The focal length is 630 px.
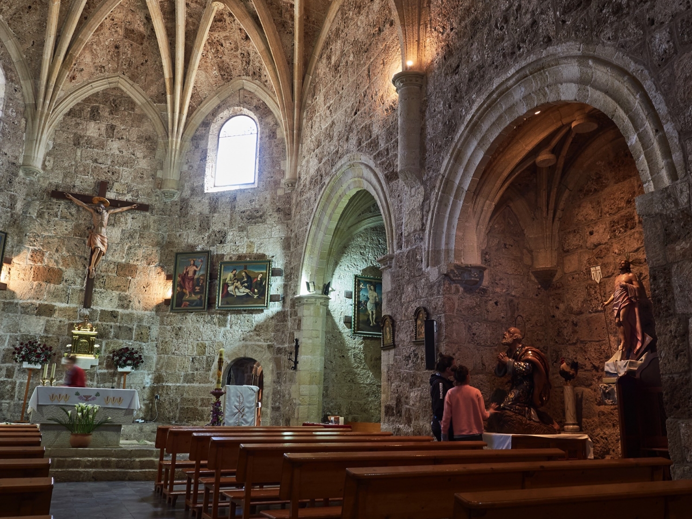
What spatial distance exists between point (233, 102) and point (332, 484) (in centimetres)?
1361

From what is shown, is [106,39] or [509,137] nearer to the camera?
[509,137]

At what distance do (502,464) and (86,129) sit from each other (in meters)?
14.5

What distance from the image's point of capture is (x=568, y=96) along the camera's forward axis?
248 inches

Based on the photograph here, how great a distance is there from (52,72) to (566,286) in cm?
1233

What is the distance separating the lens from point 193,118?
16.1 metres

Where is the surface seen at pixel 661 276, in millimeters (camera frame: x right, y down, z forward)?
(2515, 140, 4881)

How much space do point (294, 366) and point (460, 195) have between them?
6.32 m

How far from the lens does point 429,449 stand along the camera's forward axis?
4.98 meters

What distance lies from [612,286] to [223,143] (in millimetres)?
10680

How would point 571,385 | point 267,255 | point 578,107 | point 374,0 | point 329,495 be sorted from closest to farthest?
point 329,495 < point 578,107 < point 571,385 < point 374,0 < point 267,255

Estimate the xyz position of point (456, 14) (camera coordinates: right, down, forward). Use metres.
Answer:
(1.52, -3.36, 8.45)

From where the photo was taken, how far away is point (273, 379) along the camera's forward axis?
1381 centimetres

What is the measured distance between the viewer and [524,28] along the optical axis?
6996 millimetres

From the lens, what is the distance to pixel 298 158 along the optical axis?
575 inches

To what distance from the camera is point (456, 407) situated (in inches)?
249

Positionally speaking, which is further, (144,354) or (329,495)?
(144,354)

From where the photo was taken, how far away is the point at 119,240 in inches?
596

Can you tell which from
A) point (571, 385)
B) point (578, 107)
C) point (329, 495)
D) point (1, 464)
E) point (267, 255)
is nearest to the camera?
point (1, 464)

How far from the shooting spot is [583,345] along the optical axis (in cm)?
884

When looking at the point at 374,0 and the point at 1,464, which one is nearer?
the point at 1,464

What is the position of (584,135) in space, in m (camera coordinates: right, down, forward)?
(3.40, -1.77, 8.75)

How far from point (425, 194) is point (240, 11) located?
8160mm
